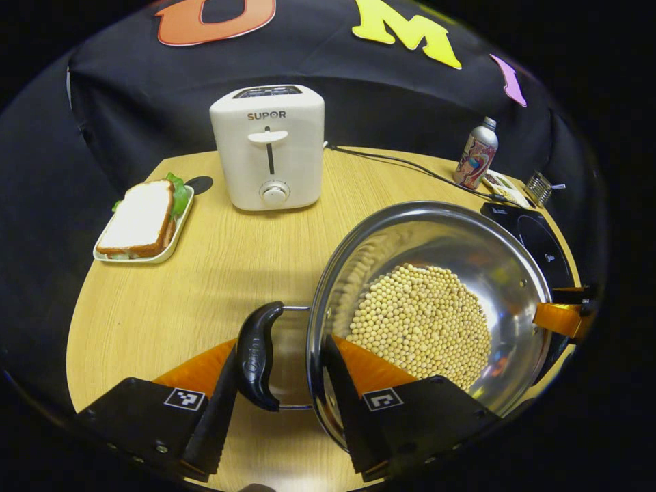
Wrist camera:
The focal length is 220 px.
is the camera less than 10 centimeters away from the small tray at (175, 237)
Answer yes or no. No.
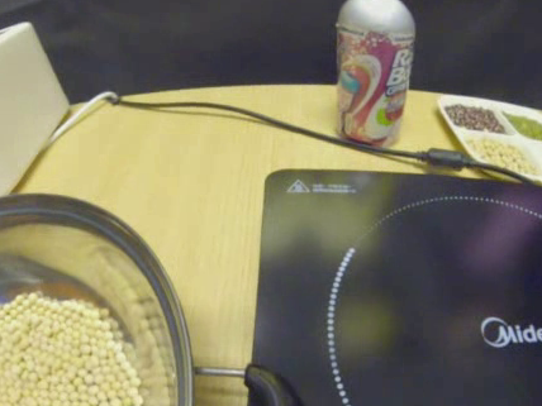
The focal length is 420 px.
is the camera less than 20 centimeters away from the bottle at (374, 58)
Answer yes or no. No.
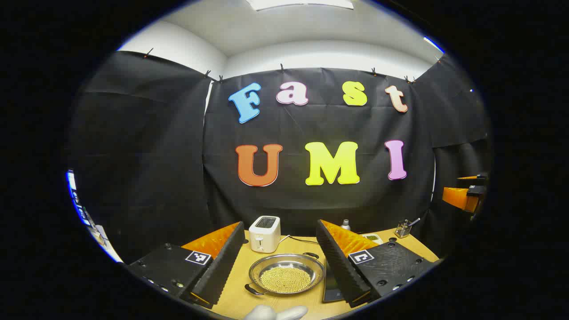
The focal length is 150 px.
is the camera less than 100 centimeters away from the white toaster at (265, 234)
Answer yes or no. Yes.
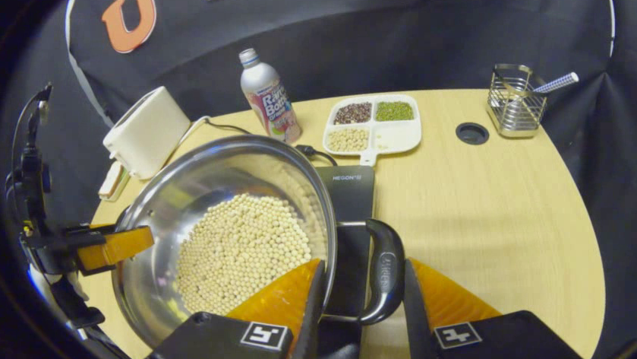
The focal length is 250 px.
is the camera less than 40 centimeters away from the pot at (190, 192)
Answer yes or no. Yes.
